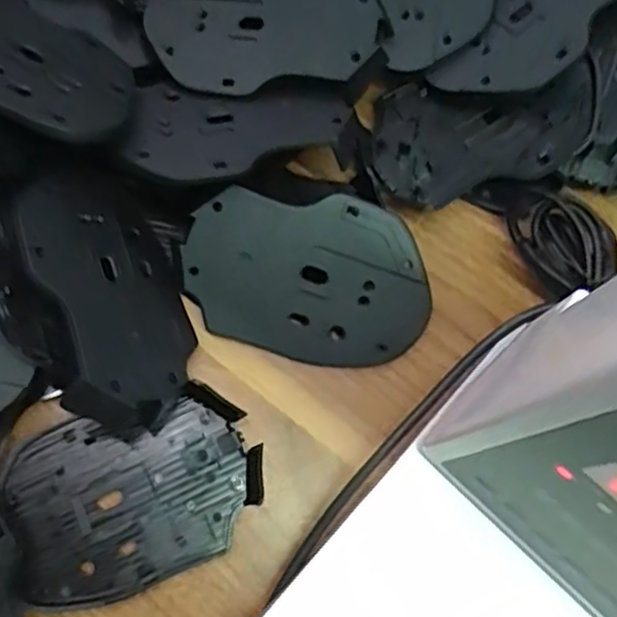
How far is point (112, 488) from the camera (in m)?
0.300
